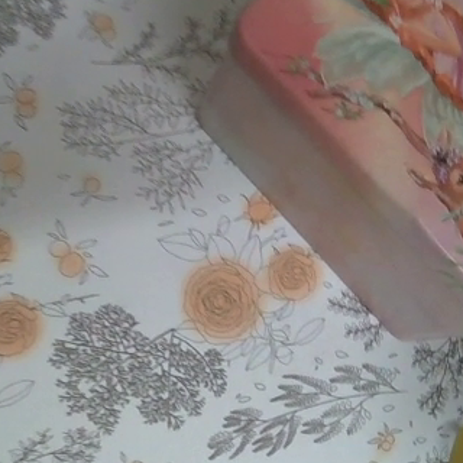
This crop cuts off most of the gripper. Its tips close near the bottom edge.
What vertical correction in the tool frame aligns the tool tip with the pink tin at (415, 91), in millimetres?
Up by 29 mm

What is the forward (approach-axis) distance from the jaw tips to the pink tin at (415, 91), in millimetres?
168 mm

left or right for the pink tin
Right

